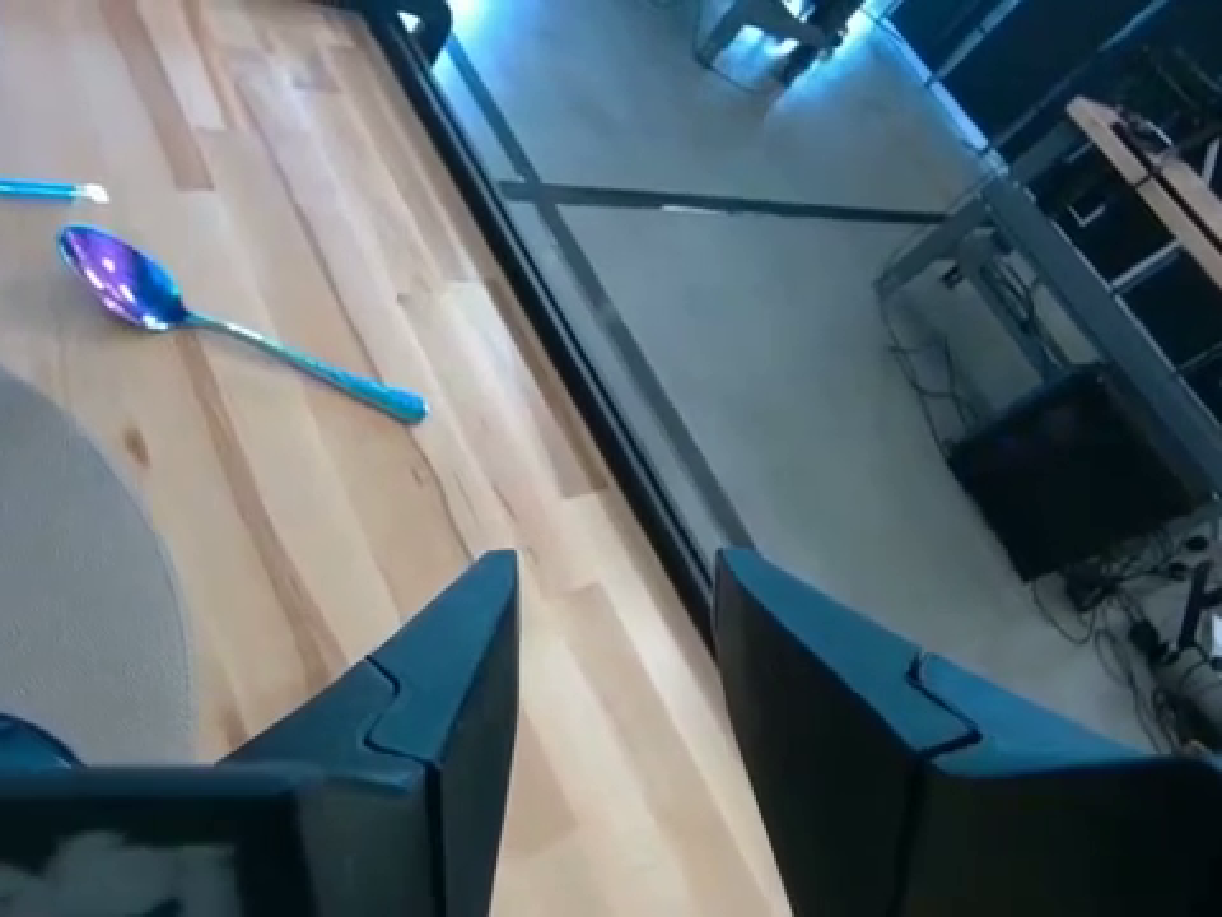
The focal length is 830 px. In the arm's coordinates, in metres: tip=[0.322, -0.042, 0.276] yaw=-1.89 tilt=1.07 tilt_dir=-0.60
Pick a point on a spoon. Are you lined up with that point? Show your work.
Spoon: at (133, 284)
Going straight down, the gripper lands at: (234, 902)
Error right in the picture ≈ -0.115 m
Error up in the picture ≈ 0.263 m
Picture right, in the arm's axes = (cos(yaw), sin(yaw)) = (cos(-1.89), sin(-1.89)) = (-0.314, -0.949)
Picture up, in the arm's axes = (-sin(yaw), cos(yaw)) = (0.949, -0.314)
Move = error right × picture right + error up × picture up = -0.115 × (-0.314, -0.949) + 0.263 × (0.949, -0.314) = (0.286, 0.027) m
Target = tip + move = (0.322, -0.042) + (0.286, 0.027) = (0.608, -0.015) m
Length of the move = √(0.286² + 0.027²) = 0.287 m
Lined up (within 0.02 m)? 0.287 ≥ 0.02, so no
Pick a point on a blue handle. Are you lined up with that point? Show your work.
Blue handle: at (393, 398)
Going straight down, the gripper lands at: (234, 902)
Error right in the picture ≈ 0.028 m
Error up in the picture ≈ 0.261 m
Picture right, in the arm's axes = (cos(yaw), sin(yaw)) = (cos(-1.89), sin(-1.89)) = (-0.314, -0.949)
Picture up, in the arm's axes = (-sin(yaw), cos(yaw)) = (0.949, -0.314)
Move = error right × picture right + error up × picture up = 0.028 × (-0.314, -0.949) + 0.261 × (0.949, -0.314) = (0.239, -0.109) m
Target = tip + move = (0.322, -0.042) + (0.239, -0.109) = (0.561, -0.151) m
Length of the move = √(0.239² + (-0.109)²) = 0.263 m
Lined up (within 0.02 m)? 0.263 ≥ 0.02, so no
